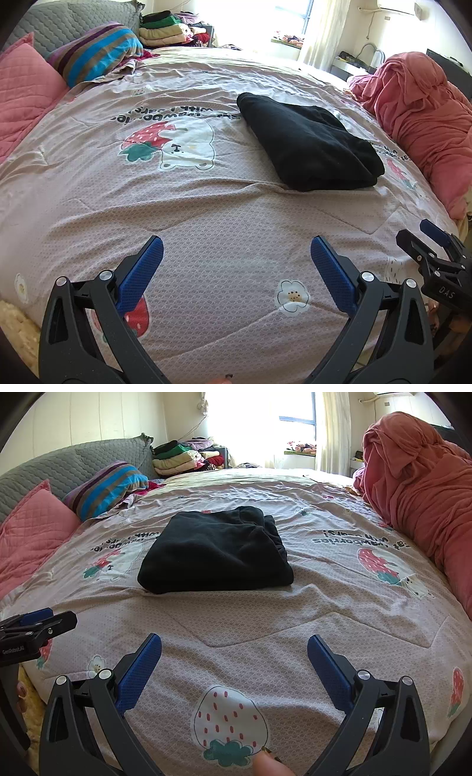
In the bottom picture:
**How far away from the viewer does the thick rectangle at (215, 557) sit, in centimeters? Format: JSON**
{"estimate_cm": 20.8}

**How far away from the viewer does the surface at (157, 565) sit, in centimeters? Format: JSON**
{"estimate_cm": 21.1}

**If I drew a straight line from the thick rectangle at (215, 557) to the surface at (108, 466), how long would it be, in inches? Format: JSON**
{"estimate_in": 48.1}

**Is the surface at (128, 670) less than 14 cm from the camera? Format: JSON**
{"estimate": true}

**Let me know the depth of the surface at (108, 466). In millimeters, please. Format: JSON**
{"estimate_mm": 764}

